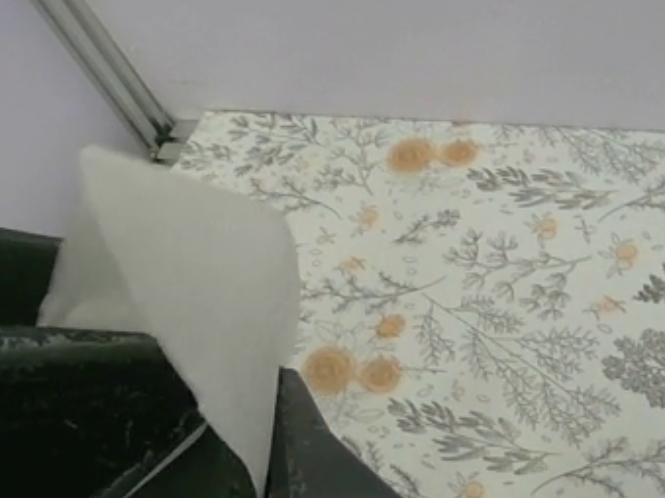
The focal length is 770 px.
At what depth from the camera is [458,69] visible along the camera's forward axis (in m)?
0.60

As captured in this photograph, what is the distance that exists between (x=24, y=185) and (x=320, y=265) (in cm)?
29.3

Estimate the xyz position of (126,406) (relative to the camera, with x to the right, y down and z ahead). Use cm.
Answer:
(-2.8, 2.1, 10.0)

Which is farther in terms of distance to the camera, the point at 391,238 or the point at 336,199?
the point at 336,199

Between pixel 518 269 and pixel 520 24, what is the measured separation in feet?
0.55

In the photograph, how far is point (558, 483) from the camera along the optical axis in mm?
457

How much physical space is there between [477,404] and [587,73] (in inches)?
9.69

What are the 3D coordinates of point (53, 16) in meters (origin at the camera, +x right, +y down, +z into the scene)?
(-0.251, -0.209, 0.685)

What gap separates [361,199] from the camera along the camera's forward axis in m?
0.64

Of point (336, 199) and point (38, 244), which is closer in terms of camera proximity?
point (38, 244)

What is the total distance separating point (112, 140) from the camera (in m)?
0.78

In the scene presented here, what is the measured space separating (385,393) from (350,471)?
17.47 inches

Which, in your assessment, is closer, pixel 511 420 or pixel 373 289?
pixel 511 420

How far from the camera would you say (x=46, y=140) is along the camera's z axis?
2.316 ft

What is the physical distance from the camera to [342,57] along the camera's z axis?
2.098ft

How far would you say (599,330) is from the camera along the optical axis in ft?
1.66

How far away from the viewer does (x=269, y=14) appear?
0.63m
